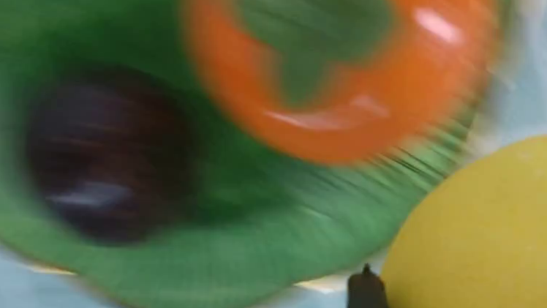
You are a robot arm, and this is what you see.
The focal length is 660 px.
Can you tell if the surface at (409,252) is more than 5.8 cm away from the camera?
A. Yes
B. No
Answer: A
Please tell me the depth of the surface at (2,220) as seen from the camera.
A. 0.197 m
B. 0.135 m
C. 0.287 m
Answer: C
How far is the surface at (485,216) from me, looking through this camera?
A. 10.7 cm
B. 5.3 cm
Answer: A
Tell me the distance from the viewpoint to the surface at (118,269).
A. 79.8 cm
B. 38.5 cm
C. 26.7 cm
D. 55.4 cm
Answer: C
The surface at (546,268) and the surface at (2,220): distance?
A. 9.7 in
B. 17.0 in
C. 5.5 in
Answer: A
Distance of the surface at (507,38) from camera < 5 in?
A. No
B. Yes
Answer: A
